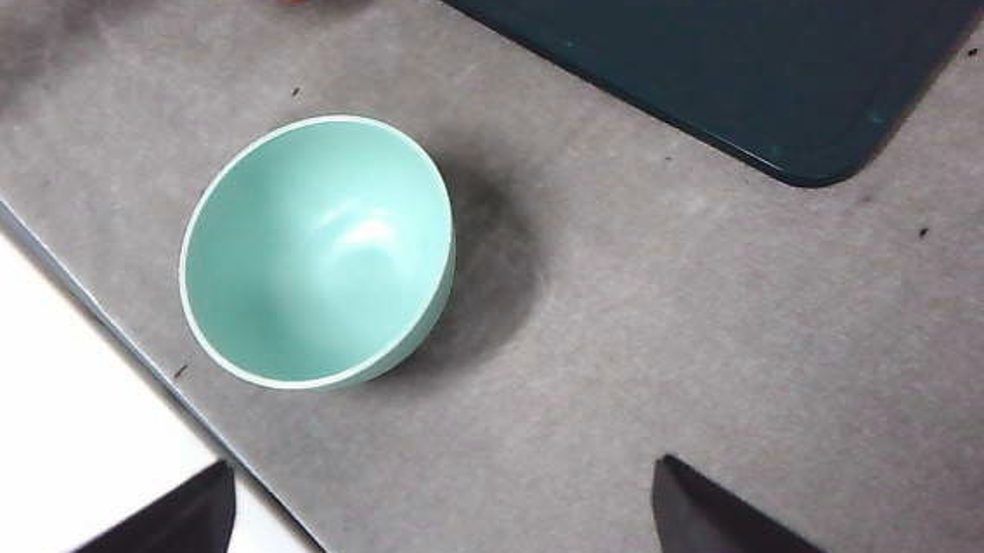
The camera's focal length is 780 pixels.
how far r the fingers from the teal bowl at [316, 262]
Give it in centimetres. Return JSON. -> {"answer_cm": 26.3}
